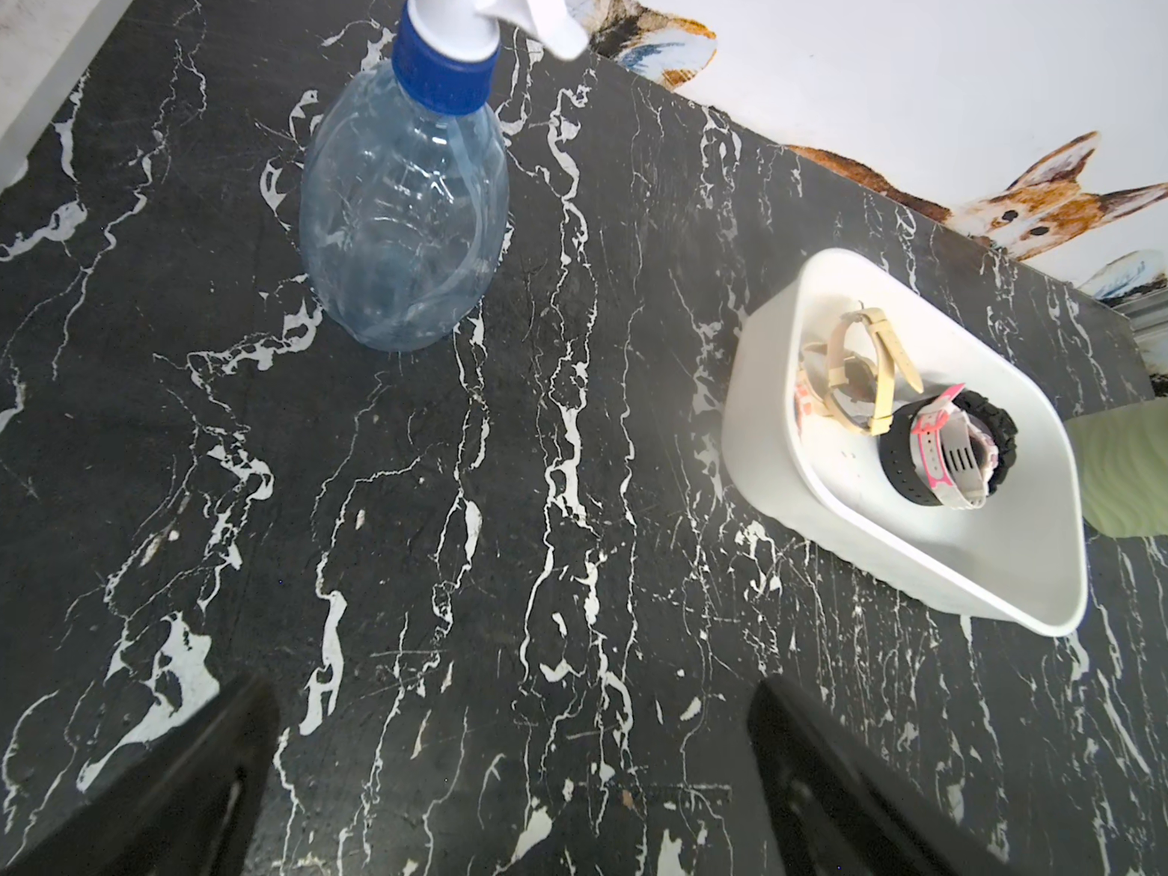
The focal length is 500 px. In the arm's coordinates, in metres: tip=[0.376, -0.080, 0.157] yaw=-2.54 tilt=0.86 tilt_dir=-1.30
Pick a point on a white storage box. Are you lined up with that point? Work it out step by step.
White storage box: at (992, 561)
Spot straight below the gripper: (402, 643)
Gap right in the image ≈ 0.398 m
Gap up in the image ≈ 0.041 m
Image right, in the arm's axes = (cos(yaw), sin(yaw)) = (cos(-2.54), sin(-2.54)) = (-0.824, -0.566)
Image up, in the arm's axes = (-sin(yaw), cos(yaw)) = (0.566, -0.824)
Move = gap right × image right + gap up × image up = 0.398 × (-0.824, -0.566) + 0.041 × (0.566, -0.824) = (-0.305, -0.259) m
Goal = tip + move = (0.376, -0.080) + (-0.305, -0.259) = (0.071, -0.339) m
Length of the move = √((-0.305)² + (-0.259)²) = 0.400 m
Lined up (within 0.02 m)? 0.400 ≥ 0.02, so no
